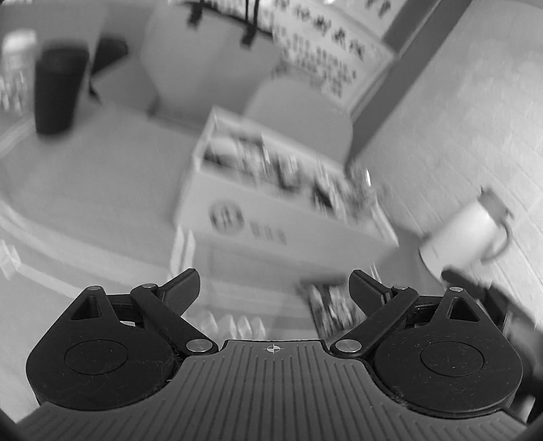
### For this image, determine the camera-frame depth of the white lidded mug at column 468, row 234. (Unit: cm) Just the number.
47.3

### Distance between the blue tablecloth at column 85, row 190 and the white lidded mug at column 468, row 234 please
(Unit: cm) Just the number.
72.6

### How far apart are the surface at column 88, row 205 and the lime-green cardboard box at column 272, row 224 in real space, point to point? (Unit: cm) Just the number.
20.8

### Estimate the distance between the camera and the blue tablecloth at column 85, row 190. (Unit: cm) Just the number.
22.9

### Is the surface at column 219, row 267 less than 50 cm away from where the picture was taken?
yes

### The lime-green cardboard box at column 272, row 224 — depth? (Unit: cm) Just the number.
27.4

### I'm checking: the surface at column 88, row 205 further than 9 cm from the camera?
yes

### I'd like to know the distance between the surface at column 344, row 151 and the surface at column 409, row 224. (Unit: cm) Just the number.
34.5

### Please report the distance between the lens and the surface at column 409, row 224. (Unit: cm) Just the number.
80.1

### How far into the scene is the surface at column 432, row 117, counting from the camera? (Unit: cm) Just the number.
80.4

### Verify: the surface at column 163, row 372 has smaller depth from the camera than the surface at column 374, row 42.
yes

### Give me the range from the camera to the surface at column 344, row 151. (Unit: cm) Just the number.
78.8

